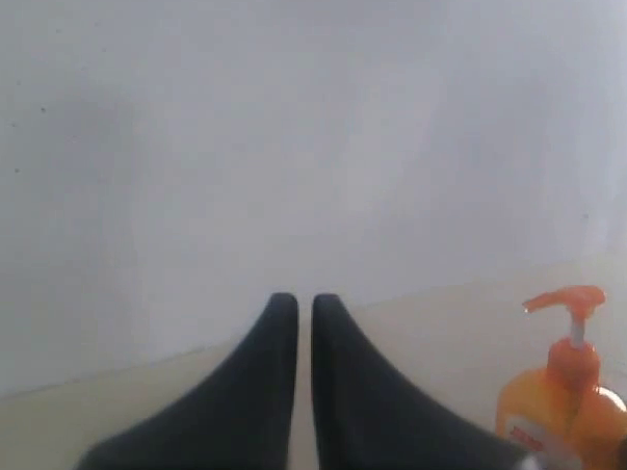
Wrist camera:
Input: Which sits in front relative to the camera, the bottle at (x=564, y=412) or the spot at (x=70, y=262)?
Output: The bottle at (x=564, y=412).
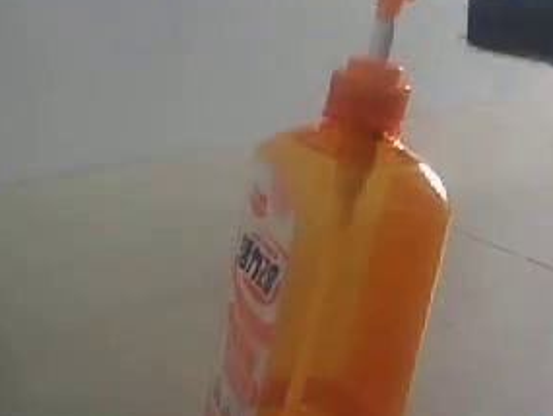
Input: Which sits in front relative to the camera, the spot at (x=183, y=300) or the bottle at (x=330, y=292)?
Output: The bottle at (x=330, y=292).
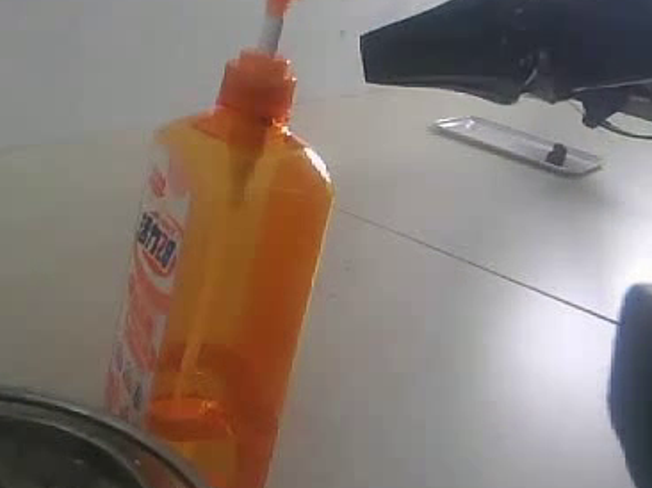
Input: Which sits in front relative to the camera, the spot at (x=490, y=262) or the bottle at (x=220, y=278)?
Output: The bottle at (x=220, y=278).
